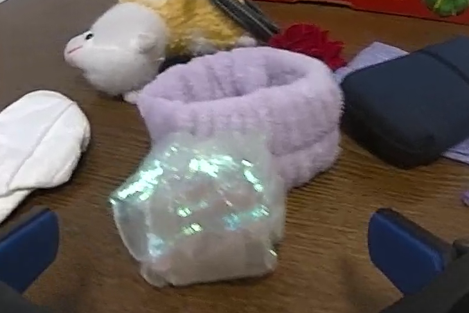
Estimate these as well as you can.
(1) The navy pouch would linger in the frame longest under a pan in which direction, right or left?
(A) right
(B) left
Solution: (A)
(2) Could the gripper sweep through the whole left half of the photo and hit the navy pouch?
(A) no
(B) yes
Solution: (A)
